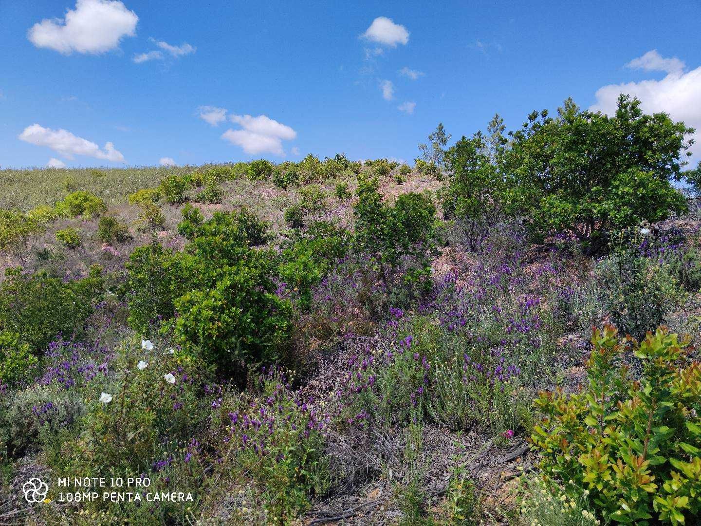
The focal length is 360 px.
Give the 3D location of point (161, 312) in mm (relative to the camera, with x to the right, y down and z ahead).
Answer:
(-3159, 833, 6004)

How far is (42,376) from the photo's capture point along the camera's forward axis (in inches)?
205

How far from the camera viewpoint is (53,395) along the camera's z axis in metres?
4.09

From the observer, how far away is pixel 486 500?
2.46 metres

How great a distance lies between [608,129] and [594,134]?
0.22 metres

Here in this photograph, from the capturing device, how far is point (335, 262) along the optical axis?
25.2ft

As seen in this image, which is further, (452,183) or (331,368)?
(452,183)

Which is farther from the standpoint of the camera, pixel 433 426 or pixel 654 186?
pixel 654 186

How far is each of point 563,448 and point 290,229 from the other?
36.9ft

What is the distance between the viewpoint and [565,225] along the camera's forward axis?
732 centimetres

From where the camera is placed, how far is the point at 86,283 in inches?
287

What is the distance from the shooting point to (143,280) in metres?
5.99

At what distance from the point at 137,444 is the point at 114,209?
1954 centimetres

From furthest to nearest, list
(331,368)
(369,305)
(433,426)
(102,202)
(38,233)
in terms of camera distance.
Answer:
(102,202) → (38,233) → (369,305) → (331,368) → (433,426)

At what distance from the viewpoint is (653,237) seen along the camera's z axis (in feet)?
20.9

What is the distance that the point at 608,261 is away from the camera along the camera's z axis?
423cm

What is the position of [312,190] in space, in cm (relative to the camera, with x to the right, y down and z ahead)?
(-189, -365, 1802)

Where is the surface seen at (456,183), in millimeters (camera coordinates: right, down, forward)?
(2566, -1909, 8672)

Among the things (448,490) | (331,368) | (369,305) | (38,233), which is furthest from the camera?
(38,233)

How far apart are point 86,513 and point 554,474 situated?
3.04 metres

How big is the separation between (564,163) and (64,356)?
956 centimetres

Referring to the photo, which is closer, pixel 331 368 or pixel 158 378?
pixel 158 378

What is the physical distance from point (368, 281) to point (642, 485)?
514 centimetres
